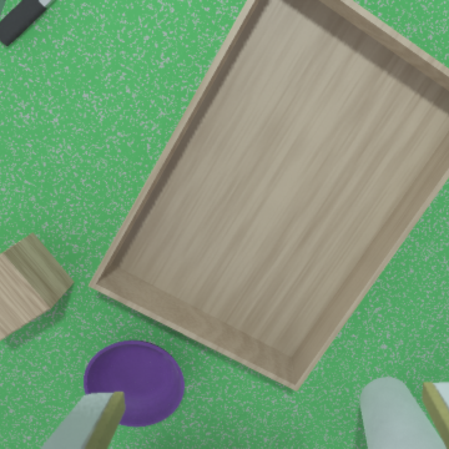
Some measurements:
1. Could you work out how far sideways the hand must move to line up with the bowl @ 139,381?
Left by 11.7 centimetres
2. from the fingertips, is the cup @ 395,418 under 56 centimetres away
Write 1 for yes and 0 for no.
1
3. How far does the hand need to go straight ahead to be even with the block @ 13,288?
Approx. 24.8 centimetres
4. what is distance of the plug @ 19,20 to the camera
Approx. 34.8 centimetres
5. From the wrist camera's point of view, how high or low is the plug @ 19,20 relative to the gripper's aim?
Up by 11.4 centimetres
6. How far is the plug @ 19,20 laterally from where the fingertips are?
Left by 17.5 centimetres
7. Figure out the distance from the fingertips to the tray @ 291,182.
Approx. 30.0 centimetres
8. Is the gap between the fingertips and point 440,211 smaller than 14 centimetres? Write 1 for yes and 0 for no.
0
